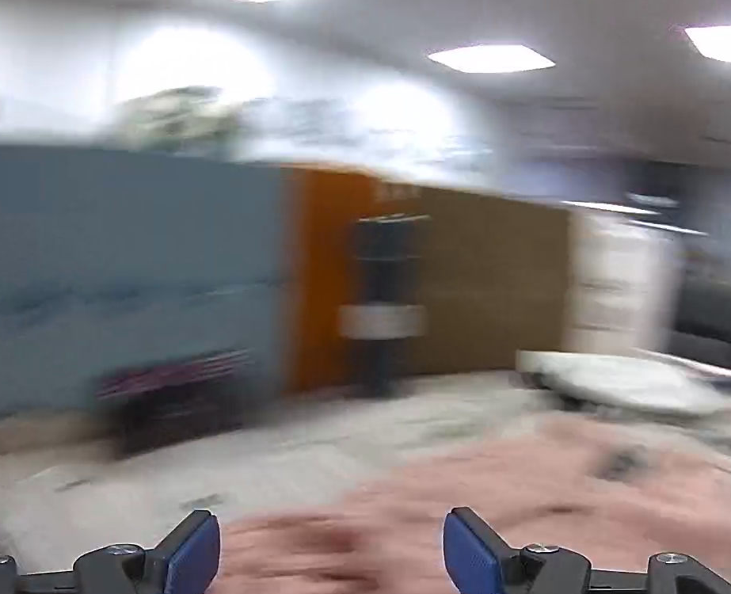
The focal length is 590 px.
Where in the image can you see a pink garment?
(530, 515)

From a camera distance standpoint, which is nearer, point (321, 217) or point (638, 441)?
point (638, 441)

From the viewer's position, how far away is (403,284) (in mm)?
694

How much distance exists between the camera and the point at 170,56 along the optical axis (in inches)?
154.07

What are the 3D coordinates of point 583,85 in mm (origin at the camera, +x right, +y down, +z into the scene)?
(2070, -2066, 5133)

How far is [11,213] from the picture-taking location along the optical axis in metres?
0.384

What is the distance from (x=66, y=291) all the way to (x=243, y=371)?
0.204 metres

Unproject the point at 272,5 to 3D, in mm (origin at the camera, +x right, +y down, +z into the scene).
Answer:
(-655, -2184, 3980)

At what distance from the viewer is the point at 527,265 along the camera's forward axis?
3.010 ft

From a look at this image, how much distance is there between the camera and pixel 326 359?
0.731 meters

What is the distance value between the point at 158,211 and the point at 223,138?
11.791 ft

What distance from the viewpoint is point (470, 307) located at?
2.852 feet

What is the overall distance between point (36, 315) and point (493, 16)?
4.234m

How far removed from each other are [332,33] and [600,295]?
163.35 inches

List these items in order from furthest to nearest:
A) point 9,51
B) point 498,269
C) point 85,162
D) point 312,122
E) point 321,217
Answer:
point 312,122
point 9,51
point 498,269
point 321,217
point 85,162

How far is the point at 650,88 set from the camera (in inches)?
187.25

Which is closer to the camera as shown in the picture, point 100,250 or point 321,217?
point 100,250

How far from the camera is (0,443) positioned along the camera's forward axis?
0.370 metres
